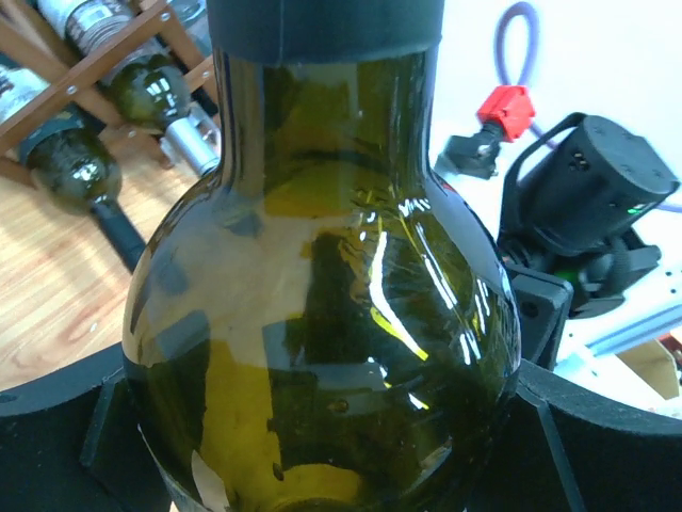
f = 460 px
Checking: how far is point (231, 108) from my camera right now?
[1] 0.038 metres
[2] 0.068 metres
[2]
Checking: how far is point (213, 347) from my camera right now?
[1] 0.007 metres
[2] 0.015 metres
[3] 0.032 metres
[4] 0.070 metres
[4]
Checking: how far is point (423, 66) from my camera right now?
[1] 0.065 metres
[2] 0.101 metres
[3] 0.042 metres
[4] 0.027 metres
[1]
Checking: how far is point (596, 234) from my camera right now?
[1] 0.490 metres
[2] 0.128 metres
[3] 0.065 metres
[4] 0.250 metres
[4]
Checking: how far is point (259, 378) from my camera right now?
[1] 0.037 metres
[2] 0.068 metres
[2]
Checking: how far is point (533, 50) from my camera right now?
[1] 0.690 metres
[2] 1.231 metres
[1]
For this image, determine the depth of point (468, 252).
[1] 0.079 metres
[2] 0.136 metres
[1]
